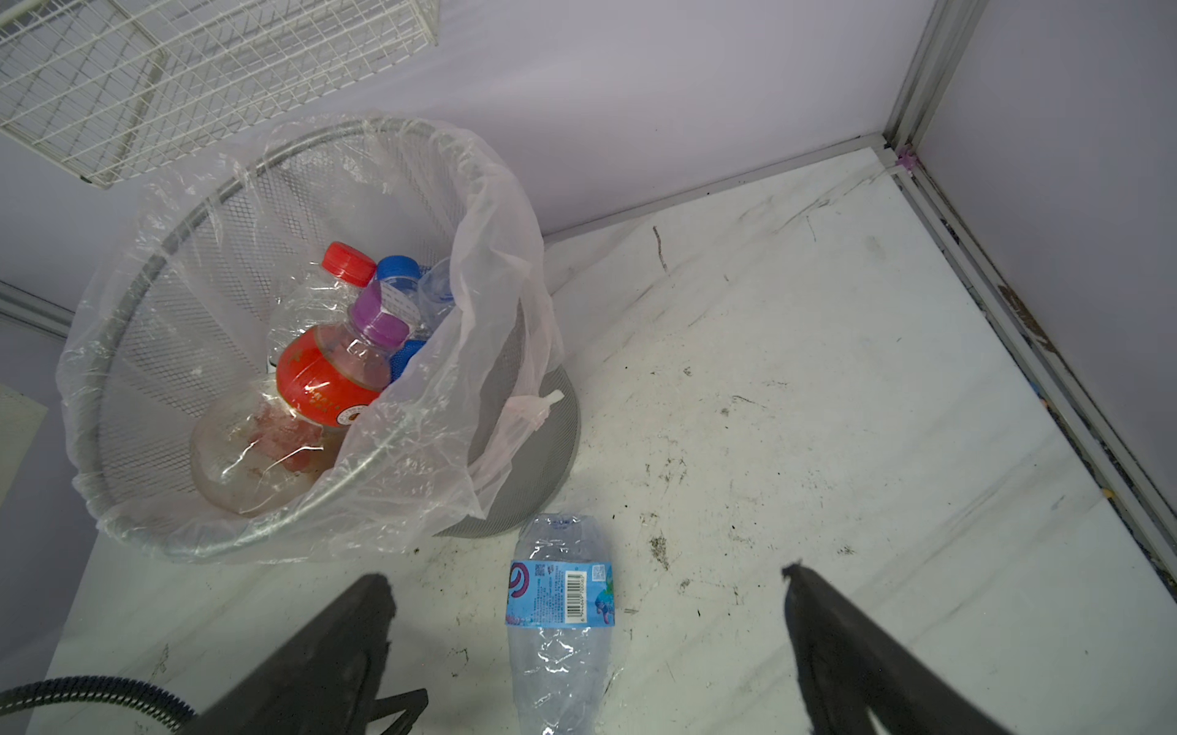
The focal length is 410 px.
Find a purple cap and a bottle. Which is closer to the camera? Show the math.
Purple cap: at (377, 325), depth ≈ 21.6 cm
Bottle: at (561, 570), depth ≈ 35.6 cm
Depths: 21.6 < 35.6
Closer to the camera: purple cap
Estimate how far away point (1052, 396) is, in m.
0.37
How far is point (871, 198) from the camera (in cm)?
48.0
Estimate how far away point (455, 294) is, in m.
0.20
